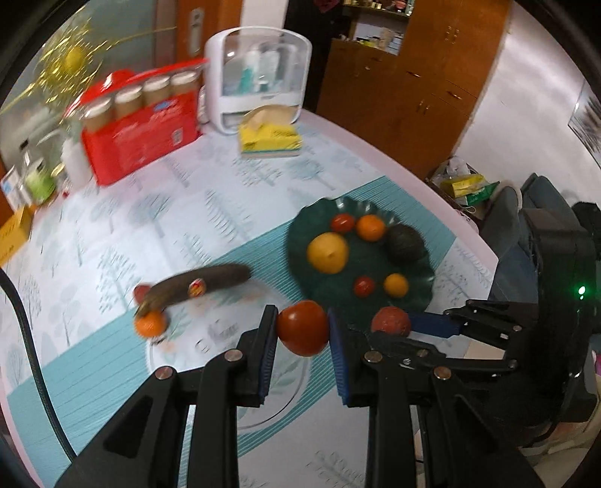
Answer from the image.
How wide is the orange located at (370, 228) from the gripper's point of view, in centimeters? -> 4.6 cm
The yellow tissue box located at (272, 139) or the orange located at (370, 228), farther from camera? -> the yellow tissue box
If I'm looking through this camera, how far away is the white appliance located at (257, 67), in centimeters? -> 44.4 cm
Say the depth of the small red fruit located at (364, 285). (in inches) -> 11.5 in
